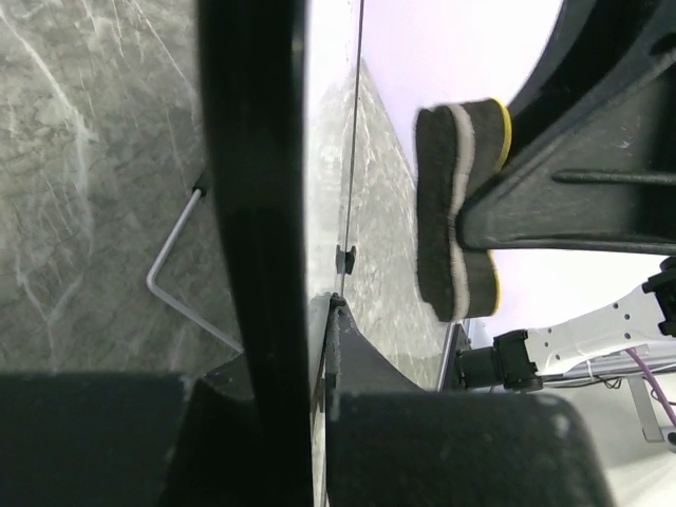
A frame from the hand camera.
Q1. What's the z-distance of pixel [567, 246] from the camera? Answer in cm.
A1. The depth is 13.6 centimeters.

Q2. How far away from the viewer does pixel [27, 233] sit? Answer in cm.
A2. Close to 19.5 centimeters.

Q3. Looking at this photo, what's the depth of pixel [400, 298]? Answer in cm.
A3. It's 57.5 centimeters away.

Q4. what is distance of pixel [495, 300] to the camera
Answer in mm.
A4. 135 millimeters from the camera.

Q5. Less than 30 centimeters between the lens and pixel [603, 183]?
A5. yes

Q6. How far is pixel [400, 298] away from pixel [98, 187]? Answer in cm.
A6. Close to 42.0 centimeters.

